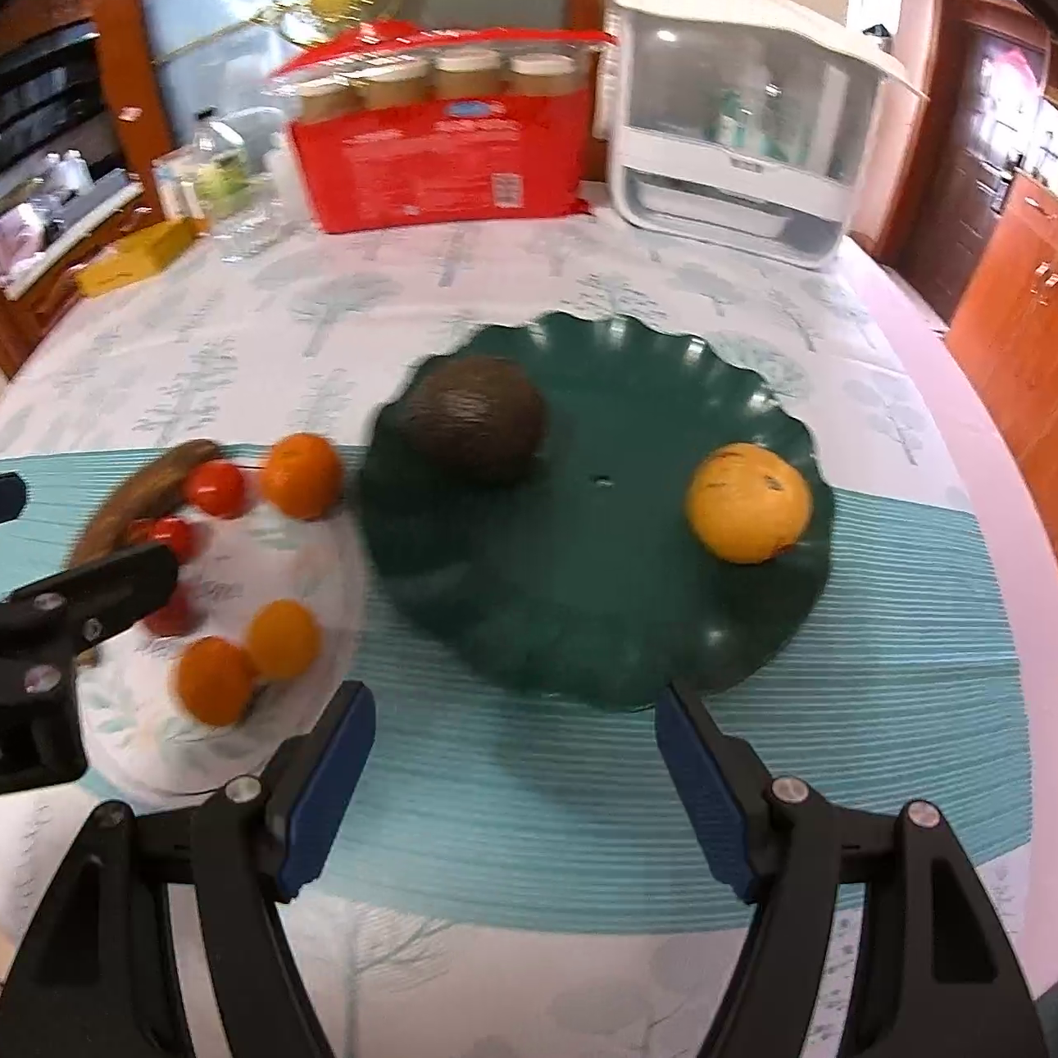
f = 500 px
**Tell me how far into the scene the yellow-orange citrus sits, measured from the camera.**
The distance from the camera to the yellow-orange citrus is 18.9 cm.

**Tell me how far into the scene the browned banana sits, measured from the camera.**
The distance from the camera to the browned banana is 23.1 cm.

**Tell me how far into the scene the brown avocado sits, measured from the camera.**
The distance from the camera to the brown avocado is 21.2 cm.

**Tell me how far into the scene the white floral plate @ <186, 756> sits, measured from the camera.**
The distance from the camera to the white floral plate @ <186, 756> is 18.6 cm.

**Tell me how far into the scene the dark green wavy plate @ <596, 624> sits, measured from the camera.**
The distance from the camera to the dark green wavy plate @ <596, 624> is 20.8 cm.

